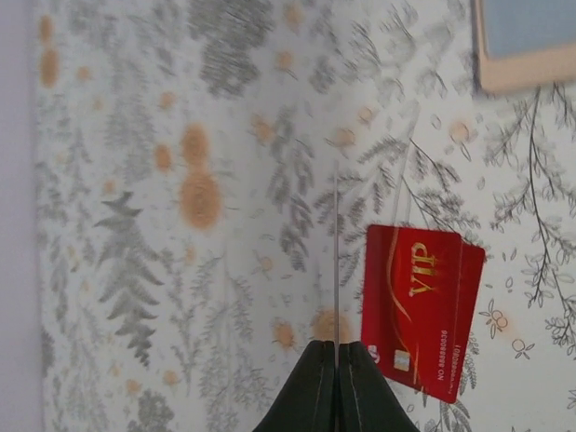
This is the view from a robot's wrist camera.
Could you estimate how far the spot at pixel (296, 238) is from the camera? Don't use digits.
Twenty-six centimetres
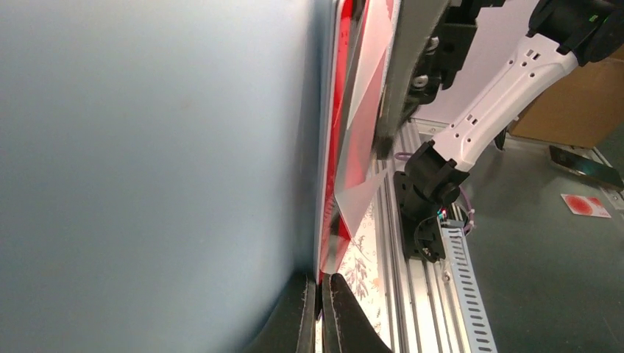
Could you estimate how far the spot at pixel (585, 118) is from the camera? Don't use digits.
Seventy-six centimetres
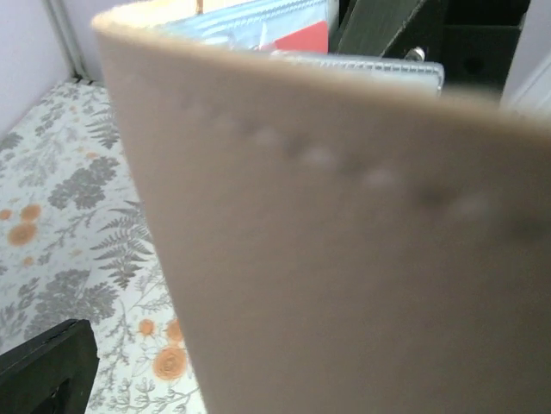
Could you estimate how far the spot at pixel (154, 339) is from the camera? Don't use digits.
Forty-five centimetres
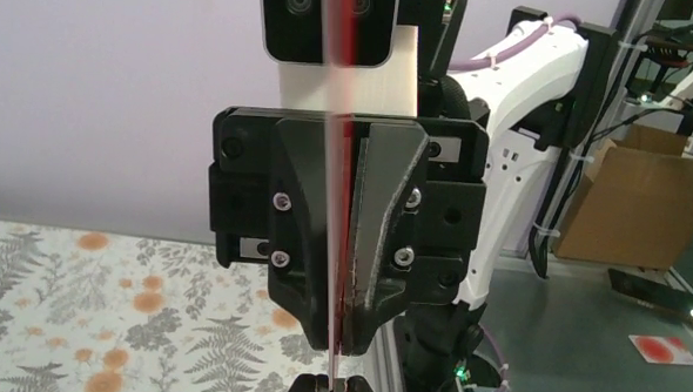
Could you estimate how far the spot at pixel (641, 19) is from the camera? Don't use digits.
Seventy-two centimetres
